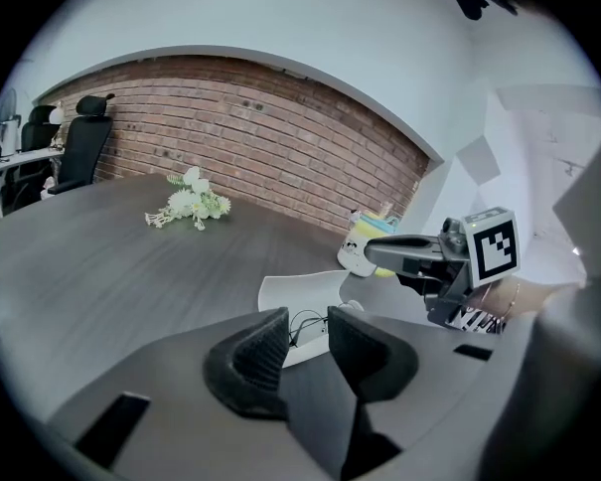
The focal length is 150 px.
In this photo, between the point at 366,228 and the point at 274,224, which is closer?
the point at 366,228

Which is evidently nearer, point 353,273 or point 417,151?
point 353,273

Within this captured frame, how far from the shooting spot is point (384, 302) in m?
0.32

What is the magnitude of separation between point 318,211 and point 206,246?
25.78 inches

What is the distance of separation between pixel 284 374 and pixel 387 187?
98.0 centimetres

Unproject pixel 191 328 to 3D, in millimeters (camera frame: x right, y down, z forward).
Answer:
(-121, 98, 132)

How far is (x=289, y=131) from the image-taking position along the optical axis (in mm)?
639

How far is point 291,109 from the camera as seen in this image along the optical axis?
1.942 feet

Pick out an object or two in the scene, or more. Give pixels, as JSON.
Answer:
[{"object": "case", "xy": [290, 288]}]

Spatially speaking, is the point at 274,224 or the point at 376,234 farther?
the point at 274,224

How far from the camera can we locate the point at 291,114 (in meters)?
0.60

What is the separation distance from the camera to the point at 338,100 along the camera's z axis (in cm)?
57.9

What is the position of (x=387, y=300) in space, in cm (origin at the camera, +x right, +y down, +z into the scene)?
(21.9, 15.4, 33.1)

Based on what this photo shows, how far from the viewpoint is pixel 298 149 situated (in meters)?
0.68

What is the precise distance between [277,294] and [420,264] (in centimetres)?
19.4

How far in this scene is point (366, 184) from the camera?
2.567ft

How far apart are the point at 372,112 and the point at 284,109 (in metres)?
0.47

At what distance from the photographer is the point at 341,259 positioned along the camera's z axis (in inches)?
16.34
